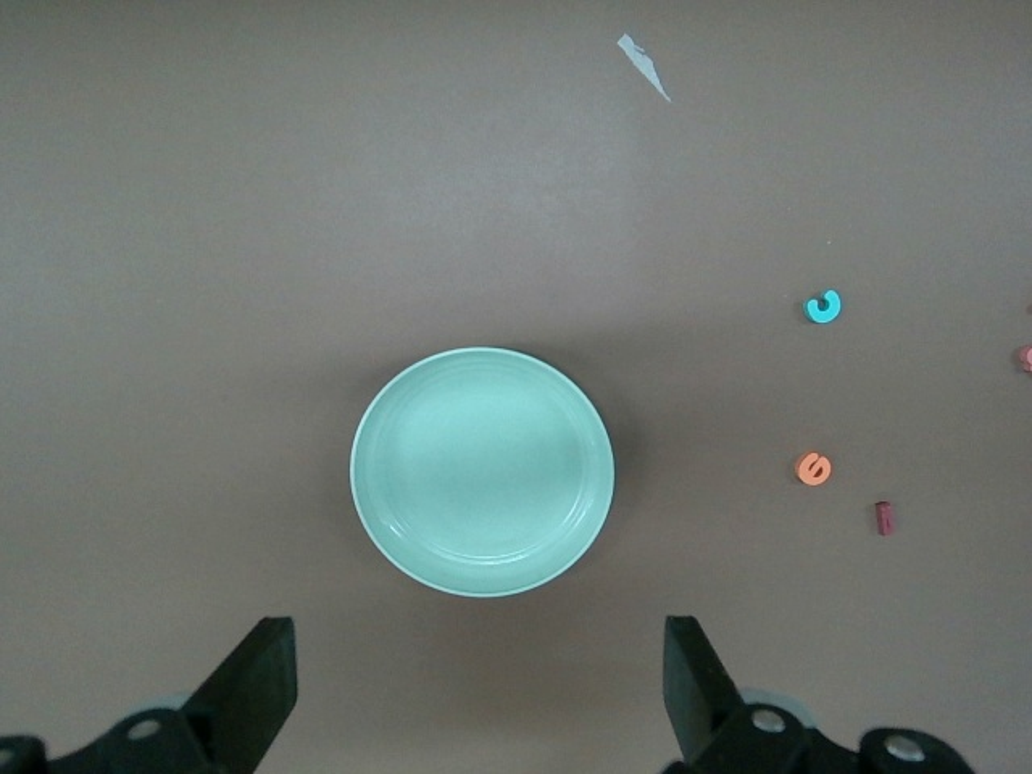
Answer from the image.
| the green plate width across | 7.7 inches. |
